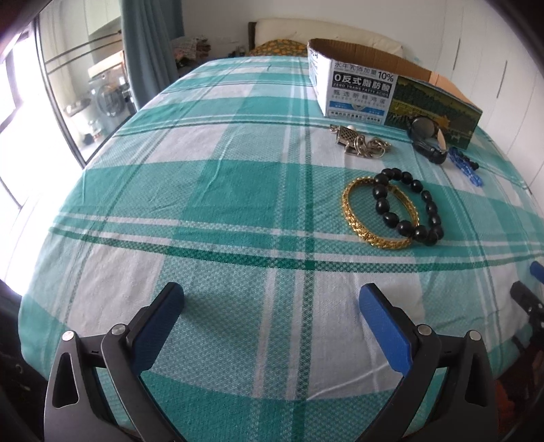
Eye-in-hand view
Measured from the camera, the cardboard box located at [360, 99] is 0.208 metres away.
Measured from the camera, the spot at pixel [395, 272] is 0.116 metres away.
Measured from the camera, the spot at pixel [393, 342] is 0.065 metres away.
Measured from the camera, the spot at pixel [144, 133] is 0.229 metres away.
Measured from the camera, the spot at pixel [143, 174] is 0.175 metres away.
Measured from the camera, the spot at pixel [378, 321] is 0.082 metres away.
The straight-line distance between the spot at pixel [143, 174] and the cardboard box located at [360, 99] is 0.261 metres.
